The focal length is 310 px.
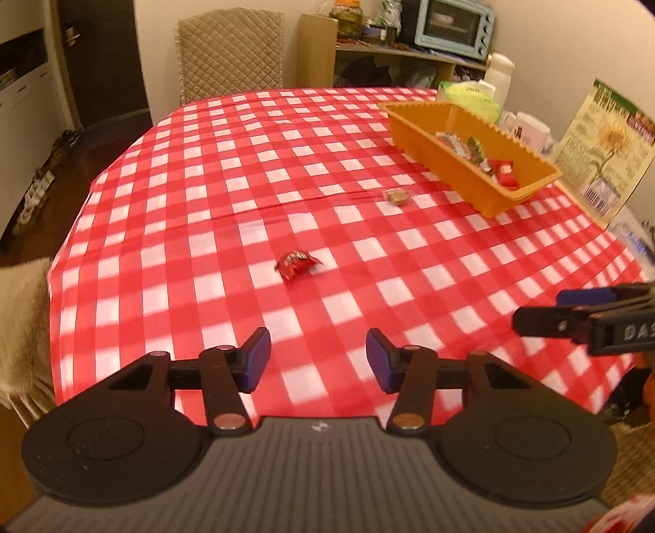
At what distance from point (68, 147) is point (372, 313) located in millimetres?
2942

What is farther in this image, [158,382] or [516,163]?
[516,163]

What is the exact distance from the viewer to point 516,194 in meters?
0.304

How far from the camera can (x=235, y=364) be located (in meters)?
0.096

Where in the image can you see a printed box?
(605, 152)

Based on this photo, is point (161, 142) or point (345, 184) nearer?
point (345, 184)

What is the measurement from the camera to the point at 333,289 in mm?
284

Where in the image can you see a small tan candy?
[396, 196]

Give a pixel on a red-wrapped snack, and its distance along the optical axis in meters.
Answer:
(298, 263), 0.283 meters

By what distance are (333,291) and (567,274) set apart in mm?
325

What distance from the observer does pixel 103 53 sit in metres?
1.763

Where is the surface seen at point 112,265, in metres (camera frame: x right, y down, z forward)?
(-0.225, 0.007, 0.277)

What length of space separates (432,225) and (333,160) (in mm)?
177

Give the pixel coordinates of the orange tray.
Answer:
(527, 196)

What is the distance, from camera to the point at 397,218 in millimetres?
355

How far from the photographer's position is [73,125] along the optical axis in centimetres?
206.5

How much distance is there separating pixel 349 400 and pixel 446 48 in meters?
1.511

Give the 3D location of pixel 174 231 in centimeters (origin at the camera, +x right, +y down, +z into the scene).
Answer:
(-16.2, -3.1, 31.4)

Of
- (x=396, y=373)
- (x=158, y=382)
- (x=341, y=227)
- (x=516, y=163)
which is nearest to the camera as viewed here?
(x=158, y=382)

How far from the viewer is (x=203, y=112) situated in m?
0.547

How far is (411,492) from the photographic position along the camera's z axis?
0.128 ft
